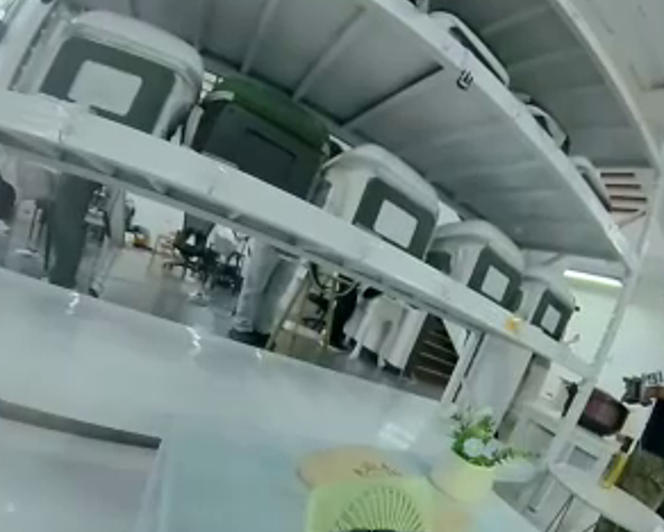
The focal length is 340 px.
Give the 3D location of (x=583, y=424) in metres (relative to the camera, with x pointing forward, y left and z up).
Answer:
(1.446, -1.392, -0.800)

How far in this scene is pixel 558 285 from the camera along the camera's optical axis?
103.9 cm

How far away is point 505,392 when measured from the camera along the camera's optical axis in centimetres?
145.1

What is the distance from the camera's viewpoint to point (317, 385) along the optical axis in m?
0.974

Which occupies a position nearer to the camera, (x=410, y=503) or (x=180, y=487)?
(x=410, y=503)

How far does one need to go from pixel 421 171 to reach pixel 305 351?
1972 mm

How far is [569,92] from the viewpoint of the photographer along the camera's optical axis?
1.014m

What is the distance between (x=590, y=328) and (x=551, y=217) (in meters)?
4.202

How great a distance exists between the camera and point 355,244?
23.03 inches

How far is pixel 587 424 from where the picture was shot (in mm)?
1423

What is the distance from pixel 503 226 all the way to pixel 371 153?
88.8cm

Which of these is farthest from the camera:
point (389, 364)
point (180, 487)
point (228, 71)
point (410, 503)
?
point (389, 364)

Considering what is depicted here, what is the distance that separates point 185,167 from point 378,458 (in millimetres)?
527

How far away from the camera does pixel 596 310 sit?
159.02 inches

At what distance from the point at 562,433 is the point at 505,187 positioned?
35.60 inches

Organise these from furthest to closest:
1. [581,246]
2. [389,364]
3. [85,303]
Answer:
[389,364], [581,246], [85,303]

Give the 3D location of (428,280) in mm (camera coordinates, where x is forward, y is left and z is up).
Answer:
(649, -185, -24)

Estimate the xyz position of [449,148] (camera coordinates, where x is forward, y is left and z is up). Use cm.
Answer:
(102.9, -34.5, 36.8)

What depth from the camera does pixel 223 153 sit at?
684mm

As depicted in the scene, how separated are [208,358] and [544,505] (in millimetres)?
1365

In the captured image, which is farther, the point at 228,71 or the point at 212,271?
the point at 212,271

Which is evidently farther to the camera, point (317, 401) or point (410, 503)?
point (317, 401)

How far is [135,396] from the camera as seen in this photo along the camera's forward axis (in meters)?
0.504
